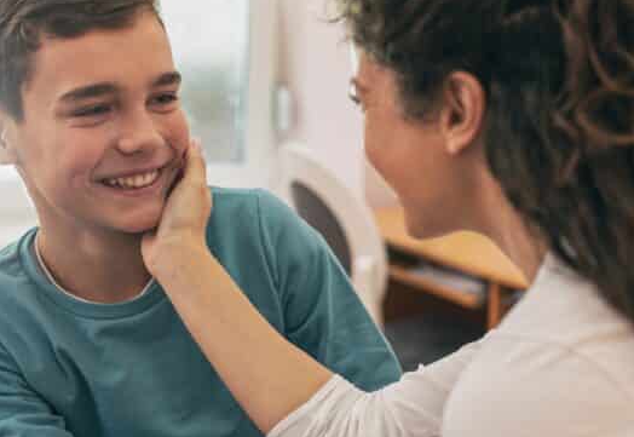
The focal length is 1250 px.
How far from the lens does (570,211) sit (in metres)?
0.90

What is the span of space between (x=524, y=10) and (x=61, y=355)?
0.69 metres

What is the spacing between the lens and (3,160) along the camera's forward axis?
1452 millimetres

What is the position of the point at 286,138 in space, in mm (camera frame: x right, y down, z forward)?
(-92, -240, 3809)

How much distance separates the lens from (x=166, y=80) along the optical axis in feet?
4.54

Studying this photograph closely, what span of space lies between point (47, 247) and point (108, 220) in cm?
11

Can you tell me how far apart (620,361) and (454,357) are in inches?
13.4

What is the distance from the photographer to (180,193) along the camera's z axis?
1341 mm

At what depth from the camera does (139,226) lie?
134 centimetres

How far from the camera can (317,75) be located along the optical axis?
11.9 feet

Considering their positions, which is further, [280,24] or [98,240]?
[280,24]

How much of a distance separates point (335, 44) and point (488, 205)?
2.64 m

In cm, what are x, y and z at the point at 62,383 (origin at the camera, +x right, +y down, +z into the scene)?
(-27, 18, 136)

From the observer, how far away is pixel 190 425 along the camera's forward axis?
139 centimetres

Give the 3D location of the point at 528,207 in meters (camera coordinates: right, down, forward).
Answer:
(0.16, -0.01, 0.93)

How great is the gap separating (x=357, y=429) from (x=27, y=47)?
1.79ft

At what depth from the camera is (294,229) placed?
1.46 metres

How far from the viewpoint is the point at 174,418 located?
1388 millimetres

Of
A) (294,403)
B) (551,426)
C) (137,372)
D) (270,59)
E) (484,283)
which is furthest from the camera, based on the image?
(270,59)

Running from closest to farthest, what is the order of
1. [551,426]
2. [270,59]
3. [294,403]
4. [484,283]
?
[551,426] → [294,403] → [484,283] → [270,59]

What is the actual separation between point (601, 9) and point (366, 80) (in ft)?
0.71

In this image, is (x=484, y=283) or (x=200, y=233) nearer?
(x=200, y=233)

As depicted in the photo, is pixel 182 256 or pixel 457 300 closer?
pixel 182 256
